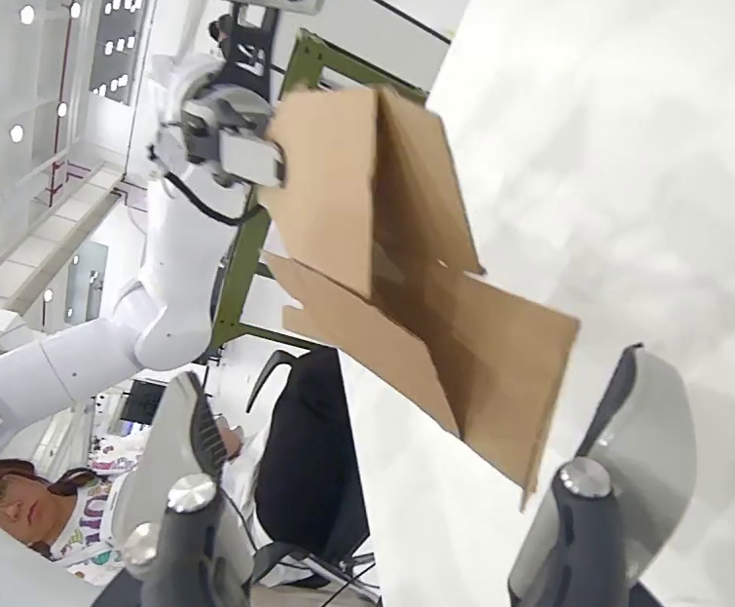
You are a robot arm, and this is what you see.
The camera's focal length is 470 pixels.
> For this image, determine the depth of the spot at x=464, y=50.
59.4 centimetres.
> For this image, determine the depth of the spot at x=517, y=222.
39.4 centimetres.
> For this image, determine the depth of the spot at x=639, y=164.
28.3 centimetres.
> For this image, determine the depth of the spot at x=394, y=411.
53.3 centimetres.
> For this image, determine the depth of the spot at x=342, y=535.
86.4 centimetres.
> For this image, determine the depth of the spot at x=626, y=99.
30.8 centimetres.
